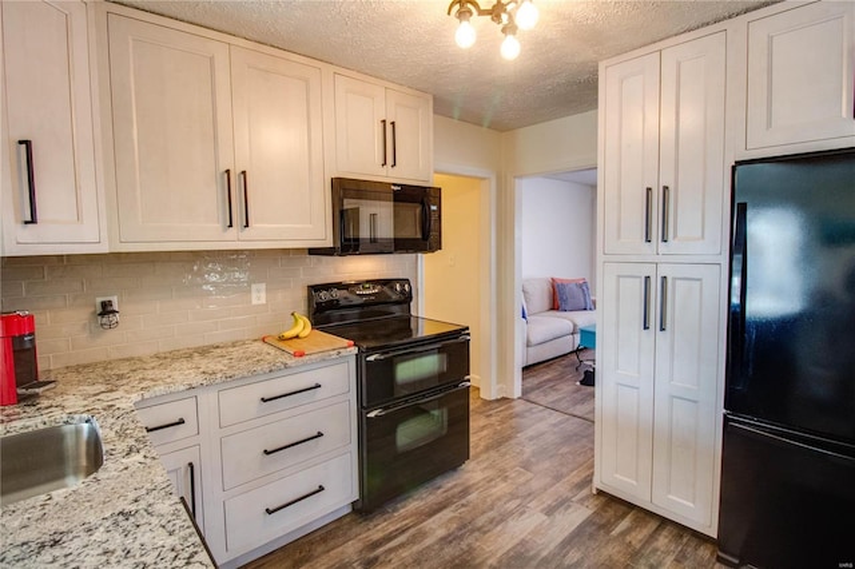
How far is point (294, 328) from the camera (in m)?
2.352
